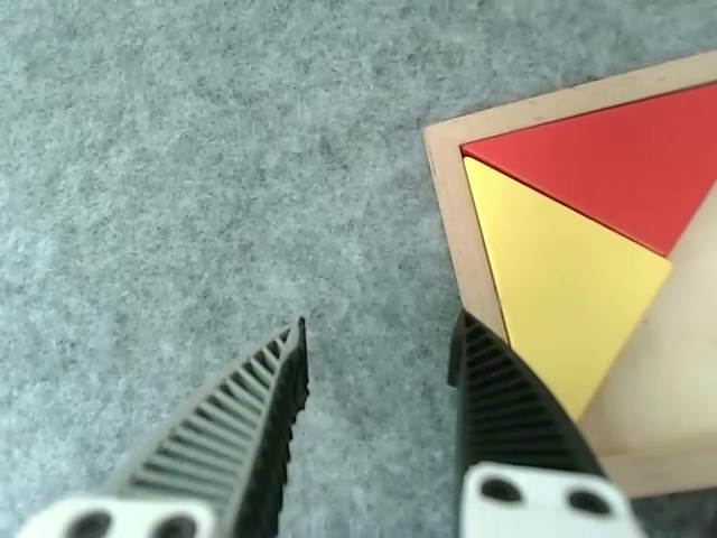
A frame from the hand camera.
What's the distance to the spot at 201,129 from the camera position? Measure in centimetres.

19.7

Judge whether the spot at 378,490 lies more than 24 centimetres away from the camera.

No.

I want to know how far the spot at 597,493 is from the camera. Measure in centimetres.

7.1

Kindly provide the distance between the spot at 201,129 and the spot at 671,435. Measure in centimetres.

18.7

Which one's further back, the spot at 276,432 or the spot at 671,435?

spot at 671,435

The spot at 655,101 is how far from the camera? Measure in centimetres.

15.5

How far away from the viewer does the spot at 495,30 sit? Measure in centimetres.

18.2

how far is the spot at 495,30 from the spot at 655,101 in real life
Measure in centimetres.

6.0

